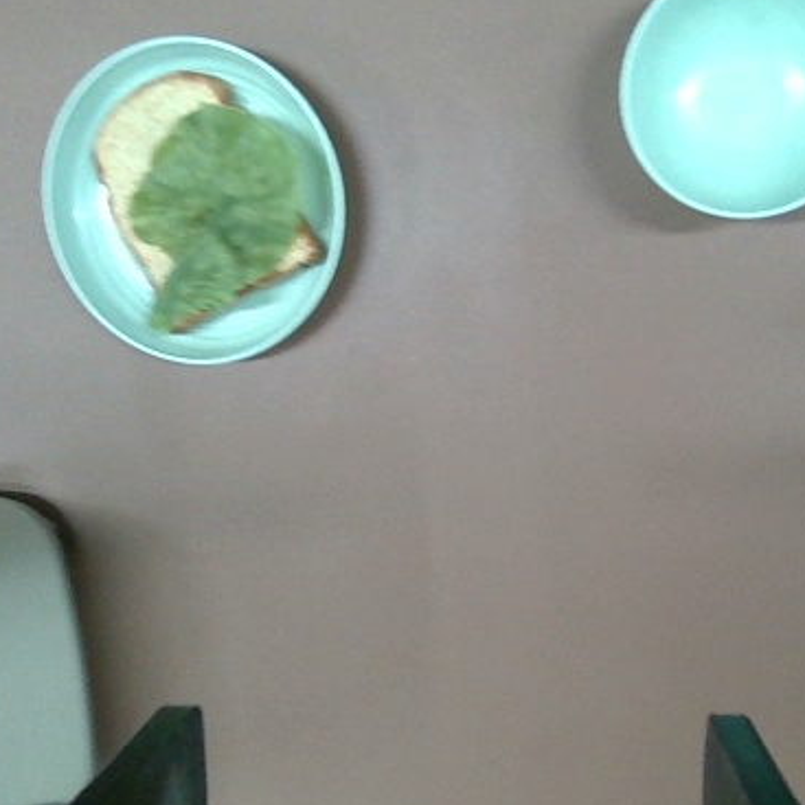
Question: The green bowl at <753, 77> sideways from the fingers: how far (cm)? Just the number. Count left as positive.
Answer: -14.9

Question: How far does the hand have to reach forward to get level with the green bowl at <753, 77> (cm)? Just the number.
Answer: 34.2

